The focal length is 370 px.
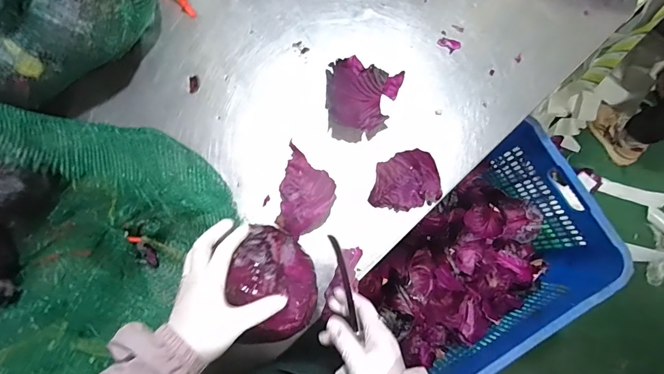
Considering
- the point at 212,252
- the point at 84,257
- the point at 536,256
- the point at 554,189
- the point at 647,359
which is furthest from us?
the point at 647,359

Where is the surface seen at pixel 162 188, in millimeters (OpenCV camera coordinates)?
(-226, 2, 490)

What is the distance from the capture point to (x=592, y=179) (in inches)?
51.97

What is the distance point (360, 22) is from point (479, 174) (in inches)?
23.01

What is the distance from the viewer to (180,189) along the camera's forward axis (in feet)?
1.630

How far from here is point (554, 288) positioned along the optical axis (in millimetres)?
855

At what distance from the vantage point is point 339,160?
580 mm

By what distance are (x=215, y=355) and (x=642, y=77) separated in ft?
5.262

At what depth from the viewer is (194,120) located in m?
0.599

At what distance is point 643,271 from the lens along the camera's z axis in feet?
4.214

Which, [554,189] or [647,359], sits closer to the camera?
[554,189]

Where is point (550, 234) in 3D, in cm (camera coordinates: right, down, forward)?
(55.2, 12.0, 93.1)

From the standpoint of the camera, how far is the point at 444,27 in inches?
24.23

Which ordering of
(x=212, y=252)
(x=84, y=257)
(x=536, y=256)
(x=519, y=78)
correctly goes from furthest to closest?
(x=536, y=256)
(x=519, y=78)
(x=84, y=257)
(x=212, y=252)

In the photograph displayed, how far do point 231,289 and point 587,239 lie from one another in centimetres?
80.0

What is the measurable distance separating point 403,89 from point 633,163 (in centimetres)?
125.0

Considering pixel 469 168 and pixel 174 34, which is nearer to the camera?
pixel 469 168

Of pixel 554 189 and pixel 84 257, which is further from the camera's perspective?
pixel 554 189

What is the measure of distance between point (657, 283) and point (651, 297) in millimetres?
56

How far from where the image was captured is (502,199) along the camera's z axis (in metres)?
0.909

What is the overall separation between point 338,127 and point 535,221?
2.001ft

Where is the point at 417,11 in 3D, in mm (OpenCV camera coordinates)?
(144, -297, 622)

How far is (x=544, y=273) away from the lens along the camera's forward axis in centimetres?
94.4
